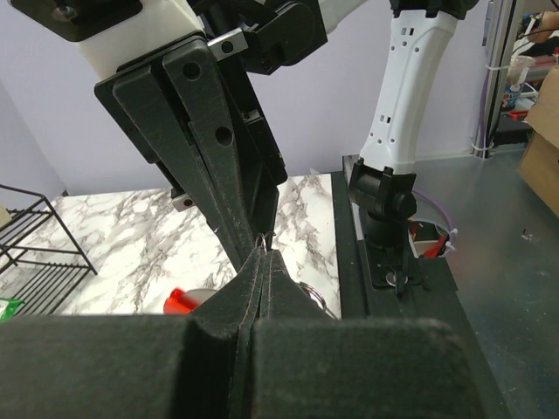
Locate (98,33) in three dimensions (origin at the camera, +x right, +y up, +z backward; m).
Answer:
(-0.081, 0.079, -0.149)

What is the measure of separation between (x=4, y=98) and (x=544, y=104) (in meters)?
1.067

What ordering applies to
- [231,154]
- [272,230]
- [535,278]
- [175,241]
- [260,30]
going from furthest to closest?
[175,241] > [535,278] > [260,30] > [272,230] > [231,154]

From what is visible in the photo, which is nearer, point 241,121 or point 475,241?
point 241,121

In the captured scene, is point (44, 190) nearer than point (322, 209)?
No

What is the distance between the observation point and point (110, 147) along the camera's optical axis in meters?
0.836

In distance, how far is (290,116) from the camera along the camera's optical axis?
2.483 ft

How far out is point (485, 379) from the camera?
0.370m

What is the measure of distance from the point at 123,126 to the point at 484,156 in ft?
2.502

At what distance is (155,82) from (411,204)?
1.332ft

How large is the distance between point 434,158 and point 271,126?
0.371 meters

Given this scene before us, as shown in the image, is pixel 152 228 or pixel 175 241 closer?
pixel 175 241

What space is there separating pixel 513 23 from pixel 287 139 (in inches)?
18.46

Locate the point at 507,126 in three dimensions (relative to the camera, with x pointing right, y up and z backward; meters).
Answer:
(0.502, 0.195, -0.754)

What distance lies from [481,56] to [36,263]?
0.944 m

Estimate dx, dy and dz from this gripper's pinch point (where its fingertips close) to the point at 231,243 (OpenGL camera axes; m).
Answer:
(-0.019, 0.004, -0.019)

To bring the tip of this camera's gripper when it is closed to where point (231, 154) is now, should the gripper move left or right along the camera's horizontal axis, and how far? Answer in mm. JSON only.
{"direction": "left", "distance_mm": 19}

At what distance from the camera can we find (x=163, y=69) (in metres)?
0.158

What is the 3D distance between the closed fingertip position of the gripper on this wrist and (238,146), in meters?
0.072

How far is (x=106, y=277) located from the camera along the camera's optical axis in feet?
1.967

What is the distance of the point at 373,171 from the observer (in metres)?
0.472

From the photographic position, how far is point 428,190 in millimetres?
663

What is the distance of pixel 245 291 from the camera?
96 mm

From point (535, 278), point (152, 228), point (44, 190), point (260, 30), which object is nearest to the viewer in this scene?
point (260, 30)

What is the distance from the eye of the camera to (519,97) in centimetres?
88.5

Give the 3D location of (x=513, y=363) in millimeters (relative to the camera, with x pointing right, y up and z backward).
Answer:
(259, -168, -379)

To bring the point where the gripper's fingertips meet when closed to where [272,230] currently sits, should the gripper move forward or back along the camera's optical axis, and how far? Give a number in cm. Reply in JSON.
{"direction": "forward", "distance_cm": 5.4}
